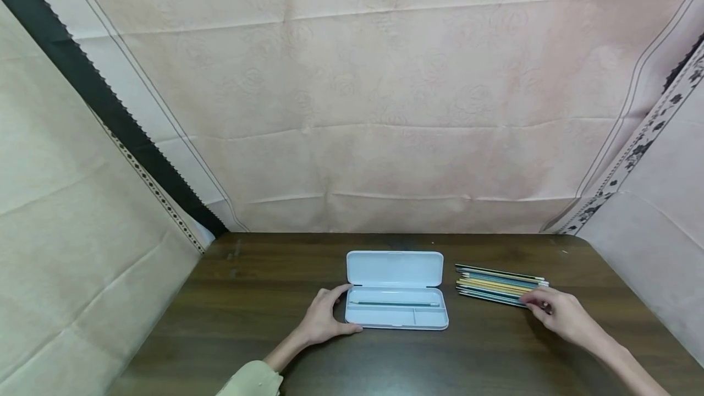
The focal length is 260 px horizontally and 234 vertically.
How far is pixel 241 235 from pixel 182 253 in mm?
158

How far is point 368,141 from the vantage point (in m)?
0.52

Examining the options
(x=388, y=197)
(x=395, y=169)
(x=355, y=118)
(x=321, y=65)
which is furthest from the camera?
(x=388, y=197)

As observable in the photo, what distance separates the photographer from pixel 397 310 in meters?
0.53

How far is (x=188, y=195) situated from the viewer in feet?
2.03

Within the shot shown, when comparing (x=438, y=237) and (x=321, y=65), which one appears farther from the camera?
(x=438, y=237)

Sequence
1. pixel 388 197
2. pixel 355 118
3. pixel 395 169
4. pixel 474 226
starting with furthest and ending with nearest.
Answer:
pixel 474 226 → pixel 388 197 → pixel 395 169 → pixel 355 118

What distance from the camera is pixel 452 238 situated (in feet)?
2.33

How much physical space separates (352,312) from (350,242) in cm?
21.6

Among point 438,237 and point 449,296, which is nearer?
point 449,296

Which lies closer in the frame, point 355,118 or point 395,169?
point 355,118

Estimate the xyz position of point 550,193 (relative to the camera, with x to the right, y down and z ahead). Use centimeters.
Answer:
(42.4, -1.0, 56.3)

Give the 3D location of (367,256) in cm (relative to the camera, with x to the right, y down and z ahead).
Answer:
(2.8, 13.8, 56.1)

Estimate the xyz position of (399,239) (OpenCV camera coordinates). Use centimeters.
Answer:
(12.6, 12.6, 72.0)

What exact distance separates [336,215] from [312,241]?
0.11 meters

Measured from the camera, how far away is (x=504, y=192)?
55.6 cm

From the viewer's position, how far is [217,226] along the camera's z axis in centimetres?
73.3

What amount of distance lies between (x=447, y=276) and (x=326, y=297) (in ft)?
0.92

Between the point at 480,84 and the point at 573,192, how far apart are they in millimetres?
364

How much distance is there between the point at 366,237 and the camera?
722 millimetres

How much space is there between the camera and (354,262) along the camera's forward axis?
0.57 meters

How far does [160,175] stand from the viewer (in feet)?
1.82

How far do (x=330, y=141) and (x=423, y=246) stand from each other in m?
0.38
